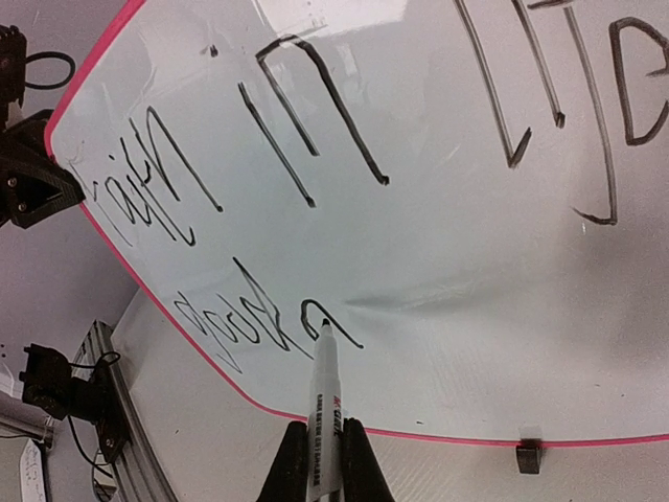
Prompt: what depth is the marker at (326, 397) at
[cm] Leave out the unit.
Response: 10

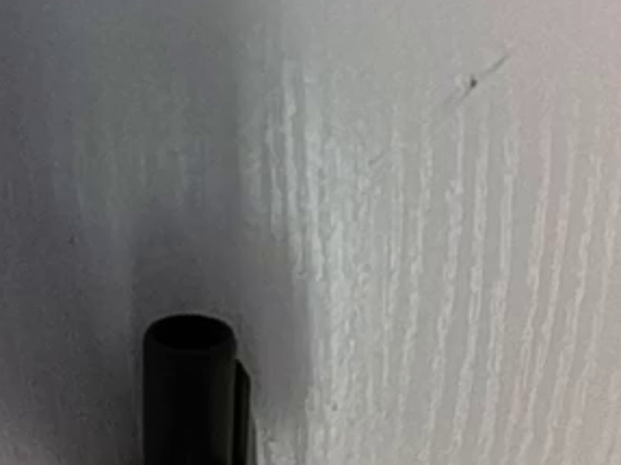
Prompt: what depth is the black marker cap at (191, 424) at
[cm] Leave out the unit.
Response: 8

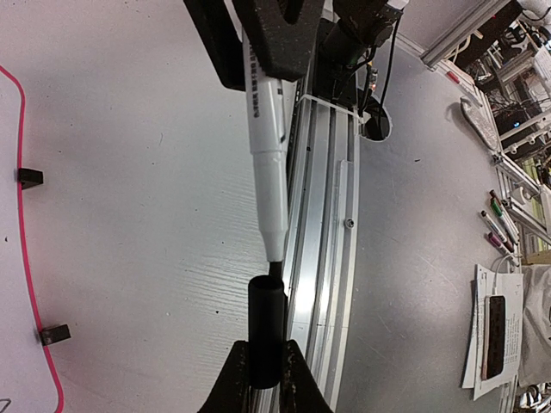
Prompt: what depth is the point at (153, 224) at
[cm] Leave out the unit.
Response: 28

